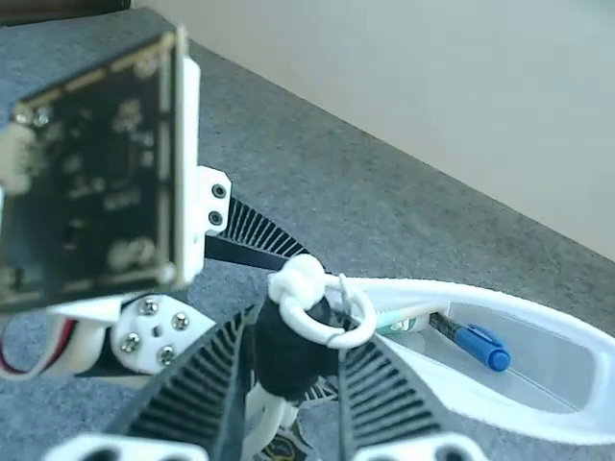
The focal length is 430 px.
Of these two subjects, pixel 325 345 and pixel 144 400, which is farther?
pixel 325 345

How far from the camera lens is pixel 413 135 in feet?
1.68

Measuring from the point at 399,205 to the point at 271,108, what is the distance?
208mm

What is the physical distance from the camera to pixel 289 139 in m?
0.49

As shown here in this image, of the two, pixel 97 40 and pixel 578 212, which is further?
pixel 97 40

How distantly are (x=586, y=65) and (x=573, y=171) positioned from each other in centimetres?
10.0

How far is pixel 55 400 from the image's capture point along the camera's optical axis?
0.25 meters

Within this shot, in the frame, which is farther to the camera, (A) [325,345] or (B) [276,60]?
(B) [276,60]

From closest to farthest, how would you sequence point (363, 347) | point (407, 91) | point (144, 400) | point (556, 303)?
point (144, 400)
point (363, 347)
point (556, 303)
point (407, 91)

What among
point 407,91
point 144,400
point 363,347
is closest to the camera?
point 144,400

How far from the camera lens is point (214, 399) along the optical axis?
0.09 meters

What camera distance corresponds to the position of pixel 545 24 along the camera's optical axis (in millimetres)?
399

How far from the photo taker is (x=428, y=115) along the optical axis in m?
0.50

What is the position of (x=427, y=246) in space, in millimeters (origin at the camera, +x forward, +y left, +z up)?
(410, -102, -15)

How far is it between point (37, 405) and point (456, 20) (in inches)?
18.68

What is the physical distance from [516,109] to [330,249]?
246 mm

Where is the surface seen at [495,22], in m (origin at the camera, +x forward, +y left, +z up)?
(0.422, -0.171, 0.203)

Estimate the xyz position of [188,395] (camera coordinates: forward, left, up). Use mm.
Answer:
(89, 27, -34)

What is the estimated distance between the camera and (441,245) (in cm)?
41.6

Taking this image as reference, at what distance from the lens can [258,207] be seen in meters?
0.40

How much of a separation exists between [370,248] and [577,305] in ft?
0.63

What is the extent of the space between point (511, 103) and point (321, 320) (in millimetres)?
411

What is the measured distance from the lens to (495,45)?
43.1 centimetres
